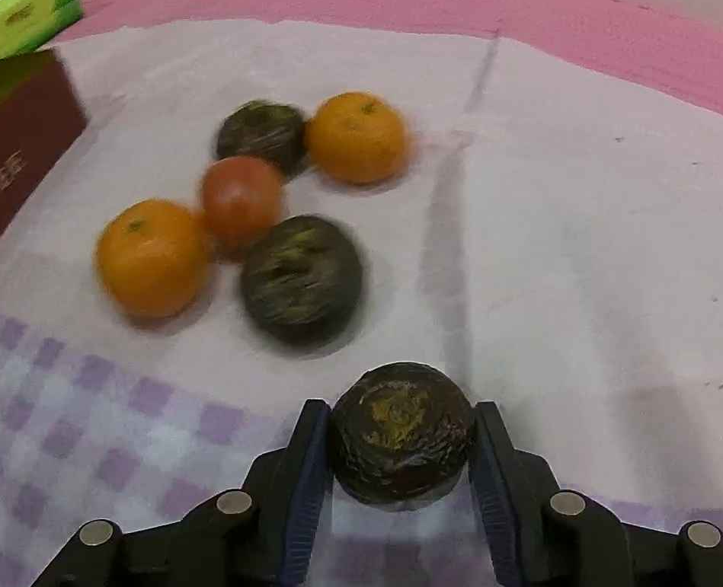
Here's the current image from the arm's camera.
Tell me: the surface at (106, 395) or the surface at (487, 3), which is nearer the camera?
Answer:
It looks like the surface at (106, 395) is nearer.
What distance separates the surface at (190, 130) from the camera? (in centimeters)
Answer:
21.1 cm, roughly.
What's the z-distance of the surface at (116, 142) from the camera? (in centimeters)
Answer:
Looks like 21.2 cm.
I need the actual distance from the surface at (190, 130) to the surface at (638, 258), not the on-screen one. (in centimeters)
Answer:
Close to 20.7 cm.
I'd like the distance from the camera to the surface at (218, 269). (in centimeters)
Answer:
Estimated at 16.0 cm.
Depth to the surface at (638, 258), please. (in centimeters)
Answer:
The camera is 15.3 cm from the surface at (638, 258).
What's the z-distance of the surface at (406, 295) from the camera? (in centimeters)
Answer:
I'd say 15.0 cm.
